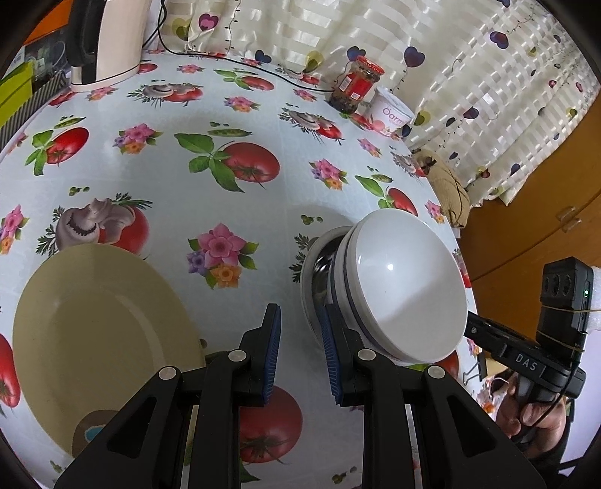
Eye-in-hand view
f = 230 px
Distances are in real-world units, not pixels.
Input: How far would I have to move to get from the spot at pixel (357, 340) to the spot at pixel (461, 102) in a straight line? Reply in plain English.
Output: distance from the spot at pixel (357, 340) to the spot at pixel (461, 102) is roughly 75.9 cm
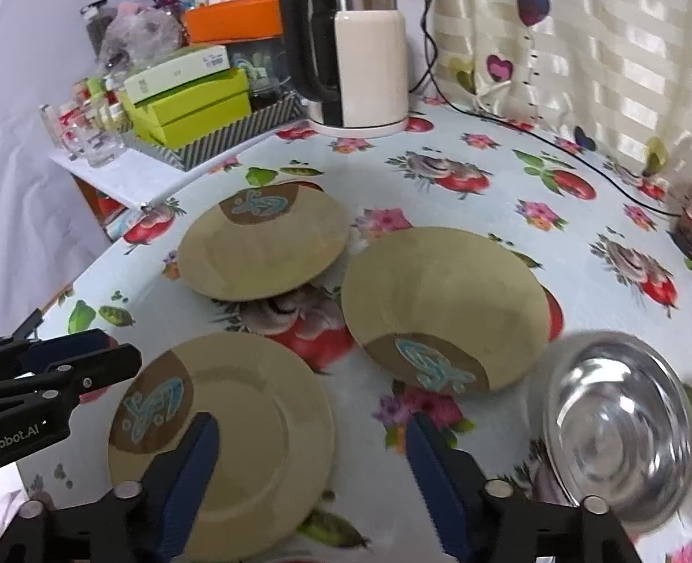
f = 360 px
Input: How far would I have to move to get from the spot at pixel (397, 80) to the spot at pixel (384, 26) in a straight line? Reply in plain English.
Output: distance from the spot at pixel (397, 80) to the spot at pixel (384, 26) is roughly 8.1 cm
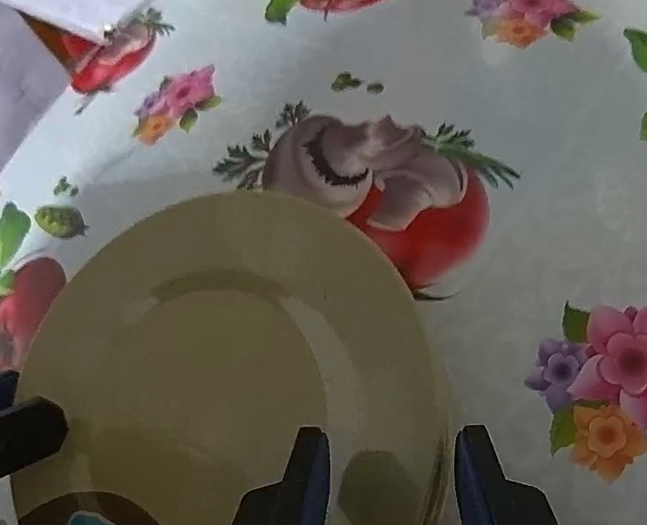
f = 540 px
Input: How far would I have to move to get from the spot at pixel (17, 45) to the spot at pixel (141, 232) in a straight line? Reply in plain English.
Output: distance from the spot at pixel (17, 45) to the spot at pixel (141, 232) is roughly 99.5 cm
